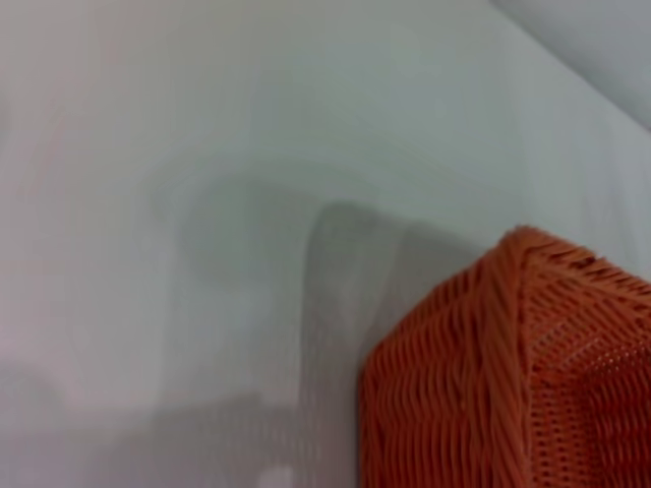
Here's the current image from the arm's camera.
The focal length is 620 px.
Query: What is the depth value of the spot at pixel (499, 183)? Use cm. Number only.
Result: 38.2
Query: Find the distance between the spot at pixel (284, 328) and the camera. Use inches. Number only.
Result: 10.0
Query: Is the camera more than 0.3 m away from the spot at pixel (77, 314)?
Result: no
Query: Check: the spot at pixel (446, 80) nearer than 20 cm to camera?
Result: no
